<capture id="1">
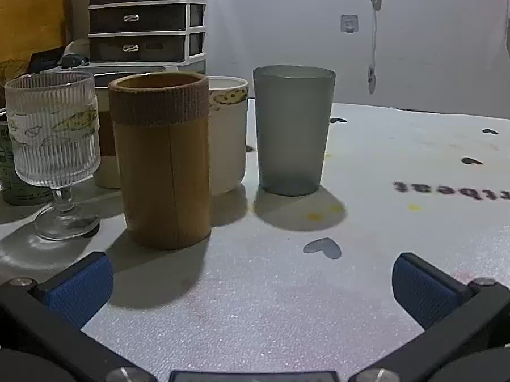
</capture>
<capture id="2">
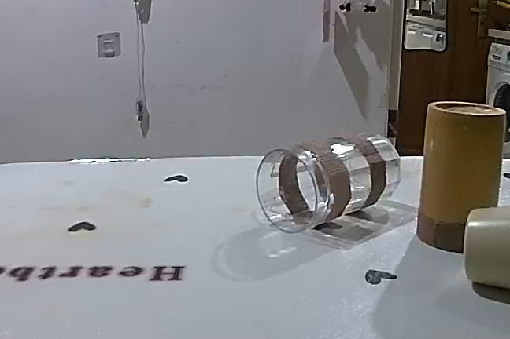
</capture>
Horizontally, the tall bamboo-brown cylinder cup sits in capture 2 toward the right.
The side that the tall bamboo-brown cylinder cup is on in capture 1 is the left.
